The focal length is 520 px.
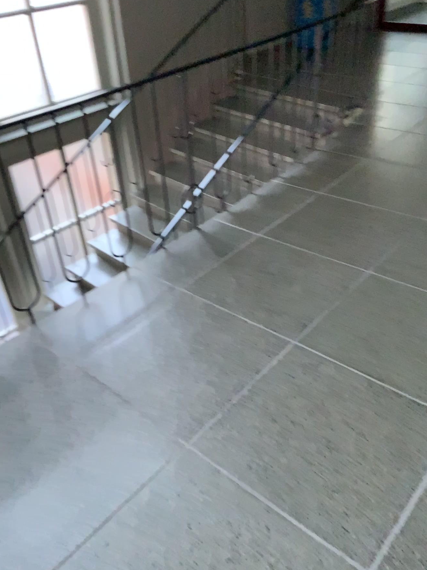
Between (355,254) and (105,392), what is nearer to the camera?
(105,392)

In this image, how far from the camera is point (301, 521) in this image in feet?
5.18

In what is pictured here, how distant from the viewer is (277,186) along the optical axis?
11.7 ft

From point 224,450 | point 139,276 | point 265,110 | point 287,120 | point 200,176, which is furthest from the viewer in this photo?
point 287,120

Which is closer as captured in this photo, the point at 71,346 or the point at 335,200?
the point at 71,346

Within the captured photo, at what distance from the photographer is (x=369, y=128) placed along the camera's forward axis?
442 centimetres

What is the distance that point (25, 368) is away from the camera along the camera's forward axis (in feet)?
7.28

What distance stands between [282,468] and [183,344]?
0.75m

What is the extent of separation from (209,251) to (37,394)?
4.10 feet

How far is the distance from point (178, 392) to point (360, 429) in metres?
0.69

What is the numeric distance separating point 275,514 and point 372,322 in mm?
1035

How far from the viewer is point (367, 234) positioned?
296 cm

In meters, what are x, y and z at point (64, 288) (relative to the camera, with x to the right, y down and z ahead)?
(-0.76, 0.02, 2.64)

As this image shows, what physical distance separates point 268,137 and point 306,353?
1.78 metres

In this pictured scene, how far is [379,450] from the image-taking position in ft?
5.79

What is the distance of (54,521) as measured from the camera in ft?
5.33

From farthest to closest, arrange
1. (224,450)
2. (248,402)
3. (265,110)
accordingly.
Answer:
(265,110), (248,402), (224,450)

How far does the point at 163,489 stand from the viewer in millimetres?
1699

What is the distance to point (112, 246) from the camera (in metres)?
2.68

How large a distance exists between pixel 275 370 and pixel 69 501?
0.91m

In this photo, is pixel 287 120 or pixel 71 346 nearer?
pixel 71 346

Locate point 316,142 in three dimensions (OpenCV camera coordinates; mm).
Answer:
(806, -1114, 4036)

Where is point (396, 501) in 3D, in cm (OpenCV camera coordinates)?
(56, 67, 161)
